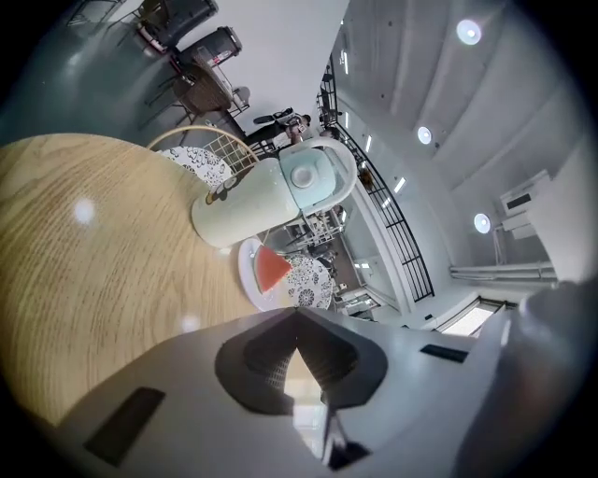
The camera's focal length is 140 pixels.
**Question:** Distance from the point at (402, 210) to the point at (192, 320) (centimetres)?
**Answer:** It's about 553 centimetres.

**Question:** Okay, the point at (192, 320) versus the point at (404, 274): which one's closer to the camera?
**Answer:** Pretty sure it's the point at (192, 320).

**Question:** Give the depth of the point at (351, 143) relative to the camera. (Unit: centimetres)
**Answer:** Looks like 483 centimetres.

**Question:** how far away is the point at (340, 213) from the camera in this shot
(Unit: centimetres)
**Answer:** The camera is 492 centimetres from the point at (340, 213).

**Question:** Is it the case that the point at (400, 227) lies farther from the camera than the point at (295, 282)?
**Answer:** Yes

